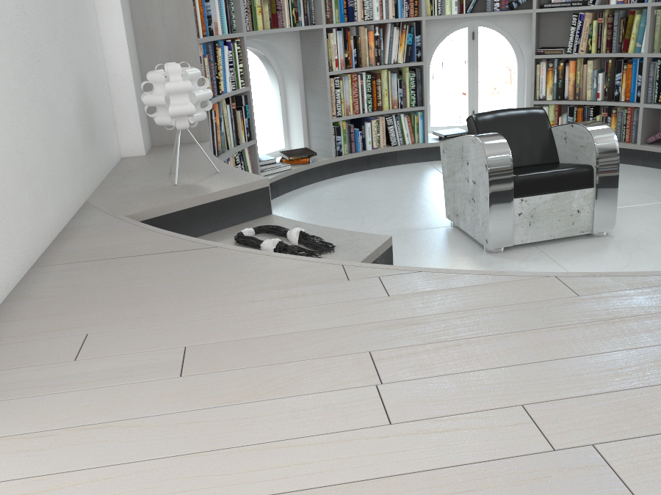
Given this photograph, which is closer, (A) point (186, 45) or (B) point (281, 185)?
(A) point (186, 45)

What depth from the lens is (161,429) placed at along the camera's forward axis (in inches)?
47.4

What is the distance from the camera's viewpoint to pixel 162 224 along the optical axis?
8.66 ft

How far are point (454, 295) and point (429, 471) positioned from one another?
66cm

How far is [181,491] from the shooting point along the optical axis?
41.1 inches

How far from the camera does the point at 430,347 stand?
4.61ft

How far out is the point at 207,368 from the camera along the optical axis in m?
1.39

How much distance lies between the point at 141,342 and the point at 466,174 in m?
2.72

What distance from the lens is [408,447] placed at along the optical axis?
1102 millimetres

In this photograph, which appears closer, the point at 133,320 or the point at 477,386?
the point at 477,386

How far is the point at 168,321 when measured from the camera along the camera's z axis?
1.62 meters

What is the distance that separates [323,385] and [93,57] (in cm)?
251

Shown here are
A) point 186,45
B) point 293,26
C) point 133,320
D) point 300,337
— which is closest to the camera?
point 300,337

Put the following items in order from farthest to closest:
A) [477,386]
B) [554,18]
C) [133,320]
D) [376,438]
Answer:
[554,18] → [133,320] → [477,386] → [376,438]

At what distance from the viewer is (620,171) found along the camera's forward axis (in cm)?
520

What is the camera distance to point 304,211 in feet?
15.7

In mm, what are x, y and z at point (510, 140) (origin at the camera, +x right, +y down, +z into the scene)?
(1131, -672, 4045)

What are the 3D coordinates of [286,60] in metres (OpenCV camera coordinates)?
(-0.37, -1.60, 5.51)

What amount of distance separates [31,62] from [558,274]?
6.12 ft

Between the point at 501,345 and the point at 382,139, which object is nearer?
the point at 501,345

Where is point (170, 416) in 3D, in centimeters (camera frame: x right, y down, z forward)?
(-30, 32, 124)

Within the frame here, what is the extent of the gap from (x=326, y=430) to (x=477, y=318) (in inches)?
20.5

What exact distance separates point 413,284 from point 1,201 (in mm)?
1194
